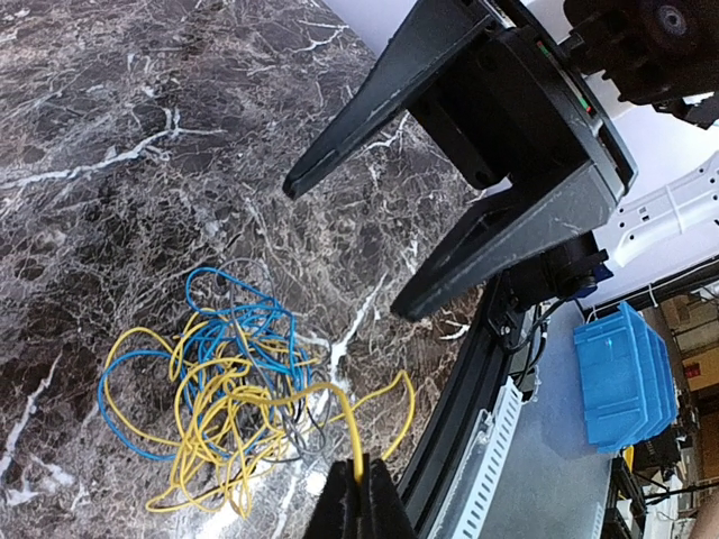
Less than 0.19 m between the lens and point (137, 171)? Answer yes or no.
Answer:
no
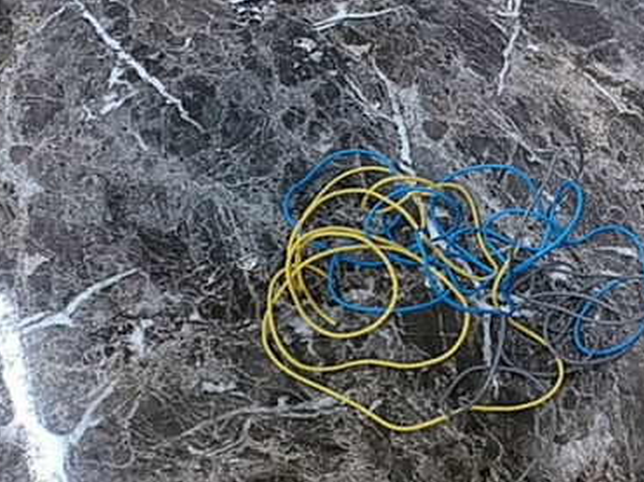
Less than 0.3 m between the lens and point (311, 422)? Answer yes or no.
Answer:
yes
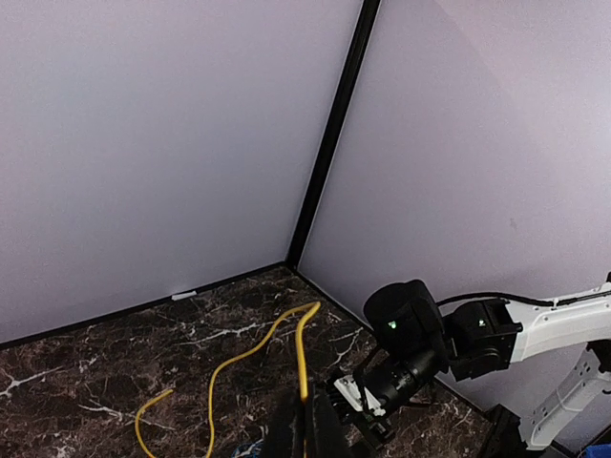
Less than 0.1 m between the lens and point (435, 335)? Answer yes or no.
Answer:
no
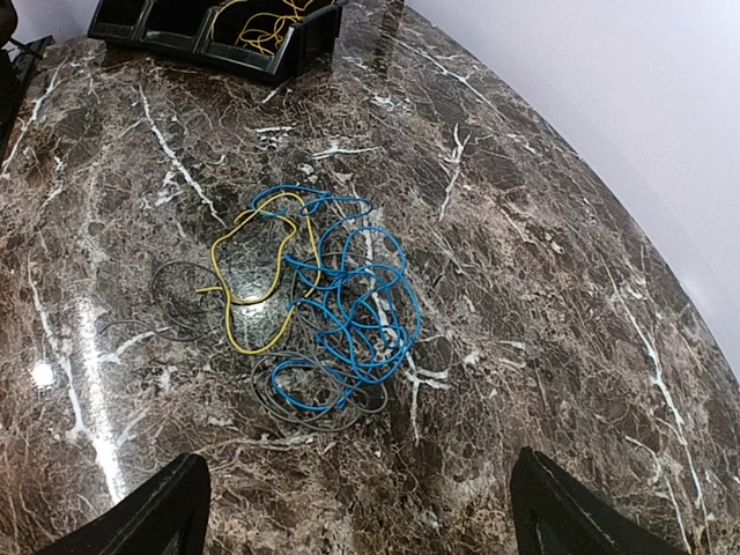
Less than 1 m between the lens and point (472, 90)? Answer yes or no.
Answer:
yes
